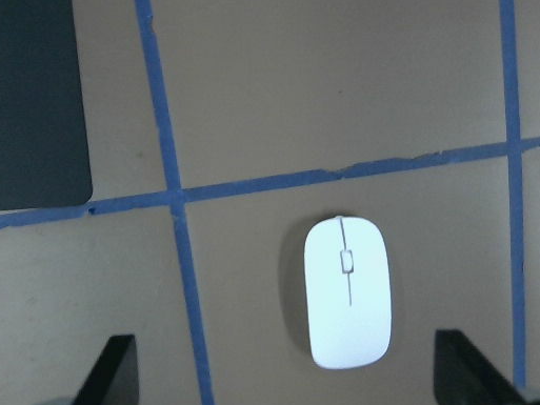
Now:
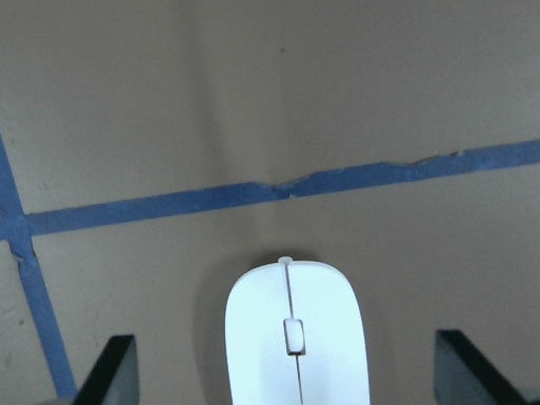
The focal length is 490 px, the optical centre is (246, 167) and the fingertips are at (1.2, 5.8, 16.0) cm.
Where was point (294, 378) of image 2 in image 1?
[346, 288]
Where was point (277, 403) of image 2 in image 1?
[334, 305]
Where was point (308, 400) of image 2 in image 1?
[354, 303]
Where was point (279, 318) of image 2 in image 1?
[337, 250]
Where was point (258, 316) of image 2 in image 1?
[325, 249]
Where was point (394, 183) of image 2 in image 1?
[402, 171]
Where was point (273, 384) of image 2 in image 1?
[332, 292]
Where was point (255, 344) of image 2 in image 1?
[323, 266]
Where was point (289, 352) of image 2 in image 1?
[343, 271]
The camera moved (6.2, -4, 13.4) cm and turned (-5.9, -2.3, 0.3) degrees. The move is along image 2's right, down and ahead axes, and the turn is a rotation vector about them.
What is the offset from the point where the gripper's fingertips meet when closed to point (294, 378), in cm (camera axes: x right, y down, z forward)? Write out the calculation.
Match in image 1: (346, 288)
Lens distortion: small
Without the rotation = (346, 288) rotated by (5.9, 2.3, -0.3) degrees = (365, 236)
Shift in y = 236 - 378 = -142 px
Pixels from centre = 236 - 167 = 69 px
Depth = (focal length * move down - pixels from centre * move ahead) / shift = (490 * (-4) - 69 * 13.4) / (-142) = (-1960 - 924.6) / (-142) = -2884.6 / (-142) = 20.3 cm
Right of the camera = (x - centre x) * depth / focal length = (294 - 246) * 20.3 / 490 = 2.0 cm
Down from the camera = (y - centre y) * depth / focal length = (378 - 167) * 20.3 / 490 = 8.7 cm
From the fingertips = (right, down, depth) - fingertips = (2.0, 8.7, 20.3) - (1.2, 5.8, 16.0) = (0.8, 2.9, 4.3) cm
Between the fingers? no
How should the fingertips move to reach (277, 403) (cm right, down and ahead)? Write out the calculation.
Match in image 1: (334, 305)
Lens distortion: small
Without the rotation = (334, 305) rotated by (5.9, 2.3, -0.3) degrees = (353, 252)
Shift in y = 252 - 403 = -151 px
Pixels from centre = 252 - 167 = 85 px
Depth = (focal length * move down - pixels from centre * move ahead) / shift = (490 * (-4) - 85 * 13.4) / (-151) = (-1960 - 1139) / (-151) = -3099 / (-151) = 20.5 cm
Right of the camera = (x - centre x) * depth / focal length = (277 - 246) * 20.5 / 490 = 1.3 cm
Down from the camera = (y - centre y) * depth / focal length = (403 - 167) * 20.5 / 490 = 9.9 cm
From the fingertips = (right, down, depth) - fingertips = (1.3, 9.9, 20.5) - (1.2, 5.8, 16.0) = (0.1, 4.1, 4.5) cm
Between the fingers? no
